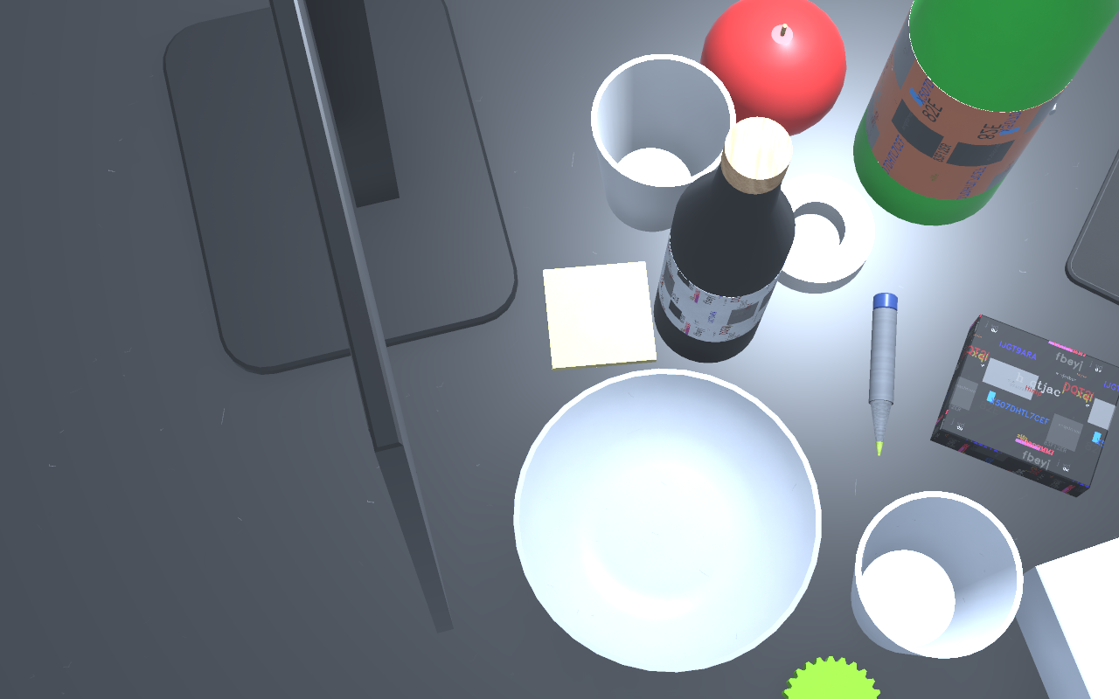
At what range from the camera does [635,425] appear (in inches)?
37.77

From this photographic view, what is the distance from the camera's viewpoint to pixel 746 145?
770 millimetres

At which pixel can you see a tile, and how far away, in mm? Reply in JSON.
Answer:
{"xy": [599, 315], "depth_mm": 983}

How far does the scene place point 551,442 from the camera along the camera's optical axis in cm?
94.0

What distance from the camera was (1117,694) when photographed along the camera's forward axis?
34.18 inches

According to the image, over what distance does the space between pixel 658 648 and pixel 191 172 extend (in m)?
0.38

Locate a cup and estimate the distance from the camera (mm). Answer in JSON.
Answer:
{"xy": [935, 577], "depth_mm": 944}

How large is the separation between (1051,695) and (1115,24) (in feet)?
1.33

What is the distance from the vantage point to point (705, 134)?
968mm

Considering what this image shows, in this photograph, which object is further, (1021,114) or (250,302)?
(250,302)

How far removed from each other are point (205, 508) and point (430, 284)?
175 mm

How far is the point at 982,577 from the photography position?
907mm

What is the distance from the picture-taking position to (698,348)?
95.8 cm

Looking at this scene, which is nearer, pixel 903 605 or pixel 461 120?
pixel 903 605

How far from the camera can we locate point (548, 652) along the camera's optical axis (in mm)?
933

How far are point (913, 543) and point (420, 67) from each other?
39.1 centimetres

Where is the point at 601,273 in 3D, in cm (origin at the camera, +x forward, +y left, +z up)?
(99.0, -2.4, 4.3)

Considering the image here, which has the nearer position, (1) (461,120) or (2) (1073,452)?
(2) (1073,452)

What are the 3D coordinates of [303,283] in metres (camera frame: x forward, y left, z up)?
(0.980, 0.143, 0.037)
